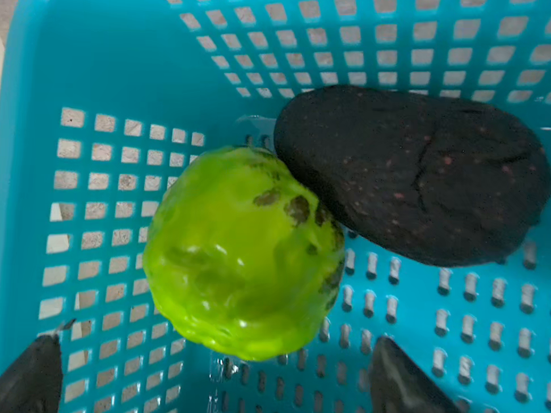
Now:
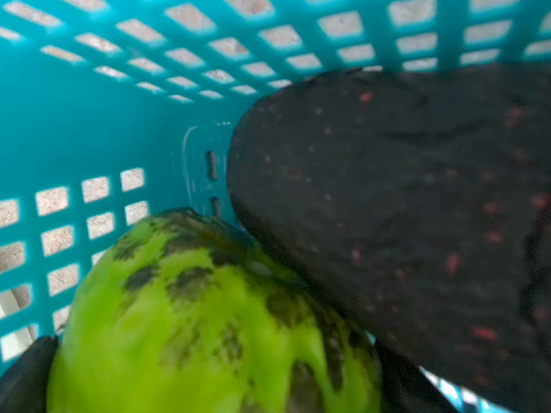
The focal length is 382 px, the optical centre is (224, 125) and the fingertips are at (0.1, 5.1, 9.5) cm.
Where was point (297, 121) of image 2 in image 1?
[323, 102]
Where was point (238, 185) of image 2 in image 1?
[285, 133]
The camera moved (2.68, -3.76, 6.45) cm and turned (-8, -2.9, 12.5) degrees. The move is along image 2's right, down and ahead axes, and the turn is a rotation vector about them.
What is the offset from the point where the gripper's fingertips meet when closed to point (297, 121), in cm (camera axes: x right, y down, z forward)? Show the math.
Match in image 1: (323, 102)
Lens distortion: small
With the camera's turn undone = (323, 102) rotated by (8, 2.9, -12.5) degrees = (333, 23)
Shift in y = 23 - 121 = -98 px
Pixels from centre = 23 - 125 = -102 px
Depth = (focal length * move down - pixels from centre * move ahead) / shift = (382 * (-3.76) - (-102) * 6.45) / (-98) = (-1436.32 - (-657.9)) / (-98) = -778.42 / (-98) = 7.9 cm
Right of the camera = (x - centre x) * depth / focal length = (297 - 224) * 7.9 / 382 = 1.5 cm
Down from the camera = (y - centre y) * depth / focal length = (121 - 125) * 7.9 / 382 = -0.1 cm
From the fingertips = (right, down, depth) - fingertips = (1.5, -0.1, 7.9) - (0.1, 5.1, 9.5) = (1.4, -5.2, -1.6) cm
Between the fingers? no
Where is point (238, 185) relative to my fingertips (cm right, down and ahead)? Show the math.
Match in image 1: (285, 133)
Lens distortion: small
With the camera's turn undone = (285, 133) rotated by (8, 2.9, -12.5) degrees = (300, 64)
Shift in y = 64 - 185 = -121 px
Pixels from centre = 64 - 125 = -61 px
Depth = (focal length * move down - pixels from centre * move ahead) / shift = (382 * (-3.76) - (-61) * 6.45) / (-121) = (-1436.32 - (-393.45)) / (-121) = -1042.87 / (-121) = 8.6 cm
Right of the camera = (x - centre x) * depth / focal length = (238 - 224) * 8.6 / 382 = 0.3 cm
Down from the camera = (y - centre y) * depth / focal length = (185 - 125) * 8.6 / 382 = 1.4 cm
From the fingertips = (right, down, depth) - fingertips = (0.3, 1.4, 8.6) - (0.1, 5.1, 9.5) = (0.2, -3.7, -0.9) cm
Between the fingers? no
